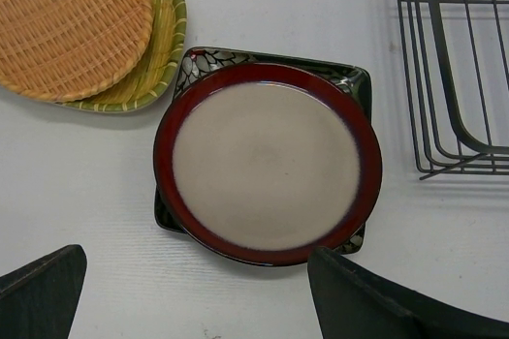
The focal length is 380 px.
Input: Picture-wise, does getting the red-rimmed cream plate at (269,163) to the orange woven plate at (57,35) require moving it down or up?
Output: up
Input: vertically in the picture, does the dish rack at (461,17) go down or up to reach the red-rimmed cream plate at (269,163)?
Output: down
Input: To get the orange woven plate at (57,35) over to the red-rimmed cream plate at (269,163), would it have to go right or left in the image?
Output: right
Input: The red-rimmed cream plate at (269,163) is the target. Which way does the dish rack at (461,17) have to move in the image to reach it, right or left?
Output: left
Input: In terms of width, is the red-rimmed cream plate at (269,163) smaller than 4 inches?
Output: no
